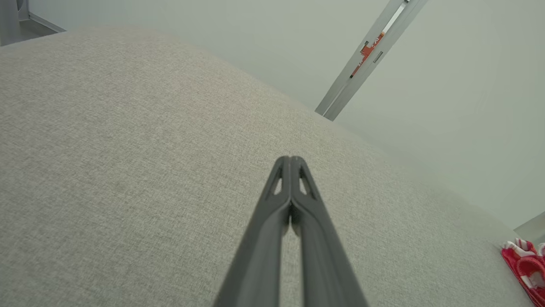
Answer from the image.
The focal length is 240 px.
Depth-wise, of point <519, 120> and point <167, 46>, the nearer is point <167, 46>.
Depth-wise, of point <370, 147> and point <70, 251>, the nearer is point <70, 251>.
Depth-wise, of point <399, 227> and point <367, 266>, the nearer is point <367, 266>.
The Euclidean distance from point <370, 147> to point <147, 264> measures 41.8 cm.
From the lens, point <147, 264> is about 16.5 cm away.
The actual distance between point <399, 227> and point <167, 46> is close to 43.7 cm.
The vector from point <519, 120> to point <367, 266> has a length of 85.5 cm.
